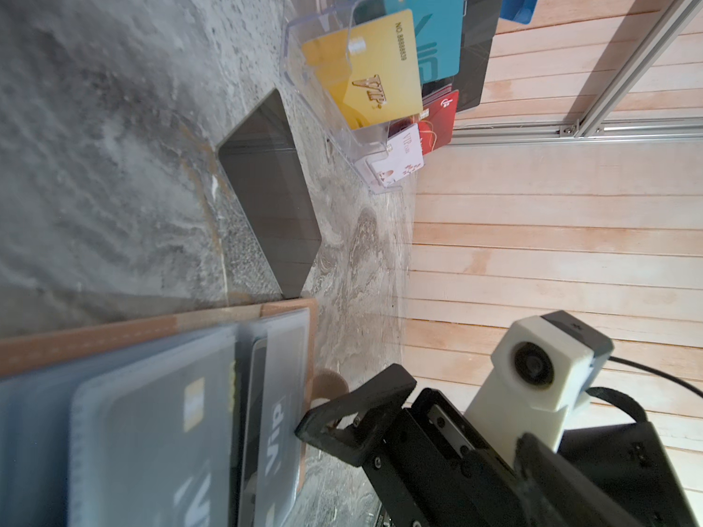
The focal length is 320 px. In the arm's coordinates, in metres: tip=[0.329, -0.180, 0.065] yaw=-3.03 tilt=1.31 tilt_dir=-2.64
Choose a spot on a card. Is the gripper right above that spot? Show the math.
Card: at (374, 93)
Going straight down, the gripper lands at: (234, 433)
Error right in the picture ≈ 0.113 m
Error up in the picture ≈ 0.143 m
Picture right, in the arm's axes = (cos(yaw), sin(yaw)) = (cos(-3.03), sin(-3.03)) = (-0.994, -0.111)
Picture up, in the arm's axes = (-sin(yaw), cos(yaw)) = (0.111, -0.994)
Move = error right × picture right + error up × picture up = 0.113 × (-0.994, -0.111) + 0.143 × (0.111, -0.994) = (-0.096, -0.155) m
New position = tip + move = (0.329, -0.180) + (-0.096, -0.155) = (0.233, -0.335) m
Length of the move = √((-0.096)² + (-0.155)²) = 0.182 m
Lined up (within 0.02 m)? 0.182 ≥ 0.02, so no
